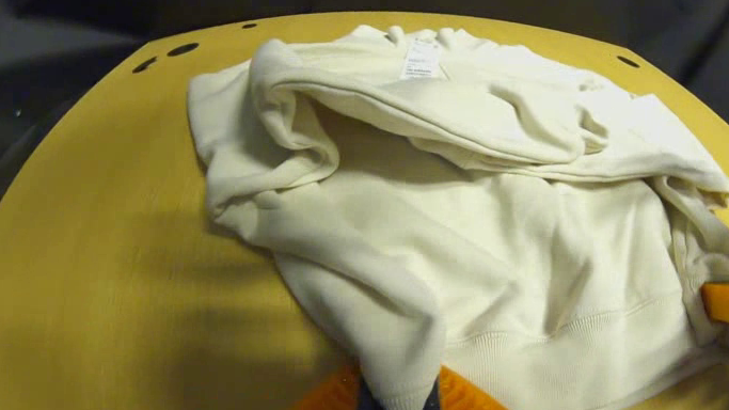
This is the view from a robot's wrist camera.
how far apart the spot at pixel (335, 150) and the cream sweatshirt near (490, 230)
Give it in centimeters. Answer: 10.1 cm
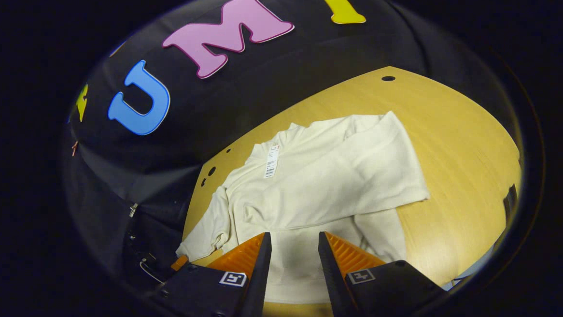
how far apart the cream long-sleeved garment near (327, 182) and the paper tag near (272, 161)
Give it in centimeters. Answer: 20.2 cm
